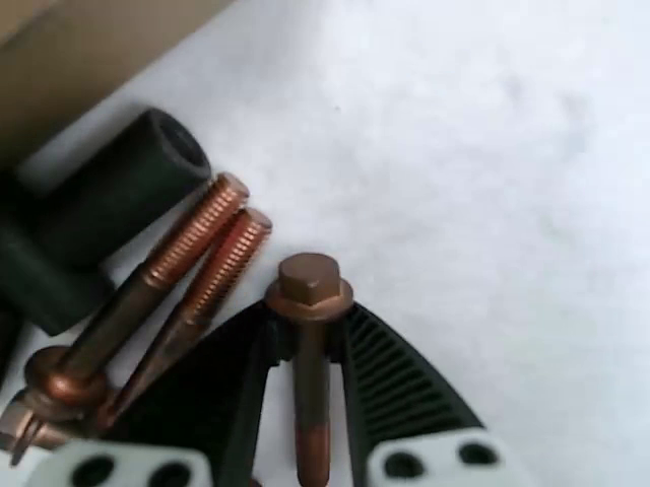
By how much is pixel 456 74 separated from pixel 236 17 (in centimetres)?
4.4

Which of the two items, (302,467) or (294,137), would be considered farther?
(302,467)

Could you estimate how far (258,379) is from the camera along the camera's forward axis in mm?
103

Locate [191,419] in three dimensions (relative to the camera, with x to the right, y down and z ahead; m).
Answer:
(-0.023, 0.033, 0.085)

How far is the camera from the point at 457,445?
0.250 feet

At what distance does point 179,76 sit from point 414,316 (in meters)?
0.078

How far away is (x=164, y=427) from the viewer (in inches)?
3.25

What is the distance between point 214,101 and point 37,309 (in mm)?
56

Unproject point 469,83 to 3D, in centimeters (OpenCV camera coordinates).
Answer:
(3.0, -3.1, 9.2)

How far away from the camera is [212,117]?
9.7 cm

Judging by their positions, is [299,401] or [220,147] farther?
[299,401]

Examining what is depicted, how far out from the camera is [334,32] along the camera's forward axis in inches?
3.50

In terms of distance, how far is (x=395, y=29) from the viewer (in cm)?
8.8

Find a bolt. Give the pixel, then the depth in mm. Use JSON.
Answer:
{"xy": [309, 282], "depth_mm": 107}

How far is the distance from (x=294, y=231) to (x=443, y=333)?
4.7 centimetres

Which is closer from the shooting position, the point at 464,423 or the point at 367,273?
the point at 464,423

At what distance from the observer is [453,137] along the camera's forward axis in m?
0.097

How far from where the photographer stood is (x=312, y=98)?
9.4 centimetres
